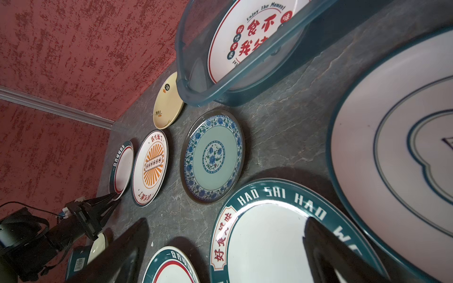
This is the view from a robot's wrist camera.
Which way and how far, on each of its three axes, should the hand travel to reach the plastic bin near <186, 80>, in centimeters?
left by 5, up by 5 and forward by 20
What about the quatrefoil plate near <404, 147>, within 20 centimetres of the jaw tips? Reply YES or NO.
YES.
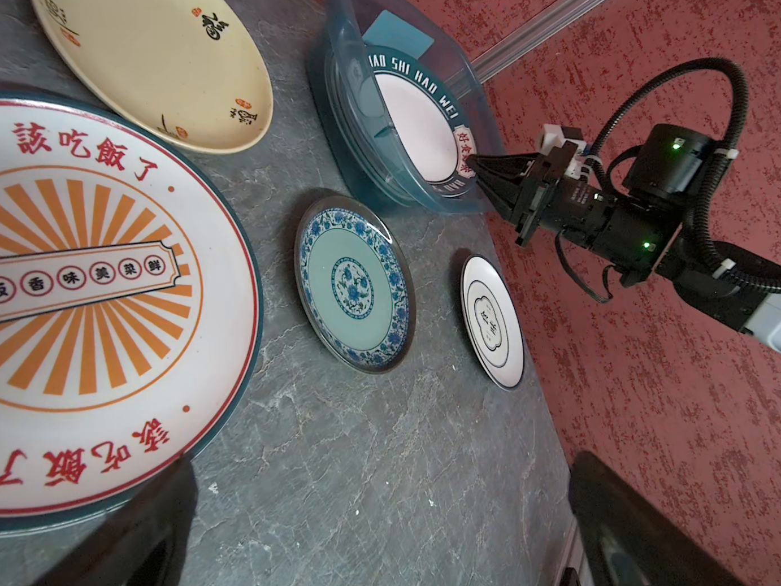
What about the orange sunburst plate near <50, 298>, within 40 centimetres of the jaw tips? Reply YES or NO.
YES.
